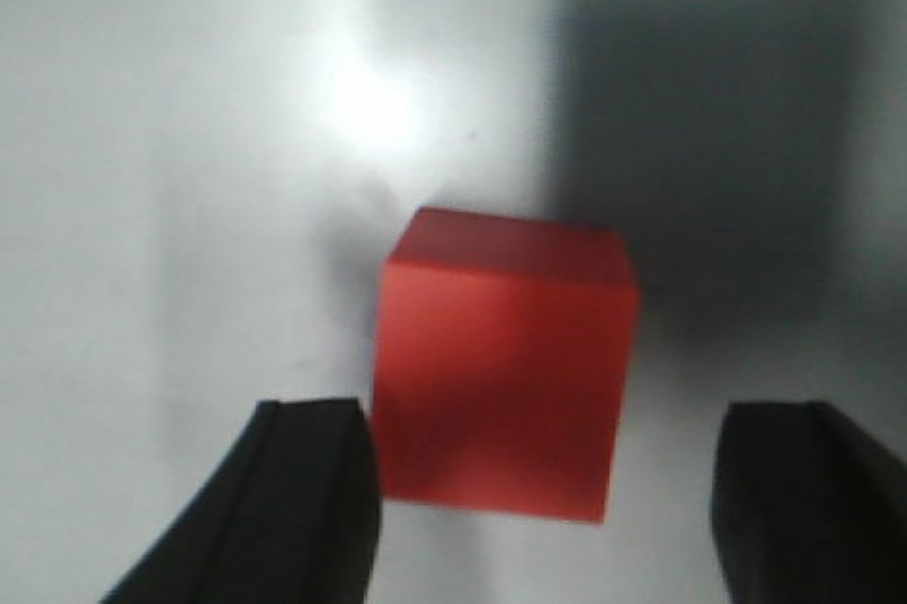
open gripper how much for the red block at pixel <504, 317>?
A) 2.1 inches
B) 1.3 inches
B
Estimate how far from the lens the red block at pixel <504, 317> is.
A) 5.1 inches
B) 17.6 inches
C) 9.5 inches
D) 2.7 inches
A
